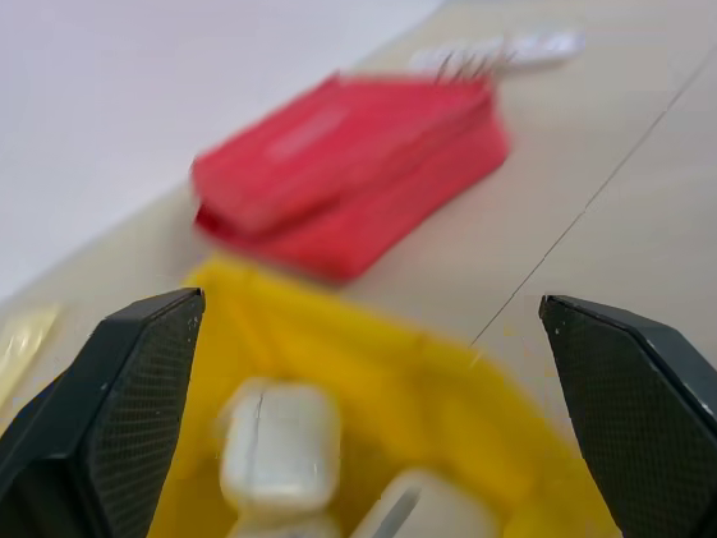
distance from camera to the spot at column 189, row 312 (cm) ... 9.1
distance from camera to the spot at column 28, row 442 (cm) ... 5.4
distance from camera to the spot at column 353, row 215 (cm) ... 31.5
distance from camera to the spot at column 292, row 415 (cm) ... 20.8
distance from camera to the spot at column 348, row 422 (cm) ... 22.2
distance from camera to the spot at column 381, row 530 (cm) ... 17.8
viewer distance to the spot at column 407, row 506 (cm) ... 18.1
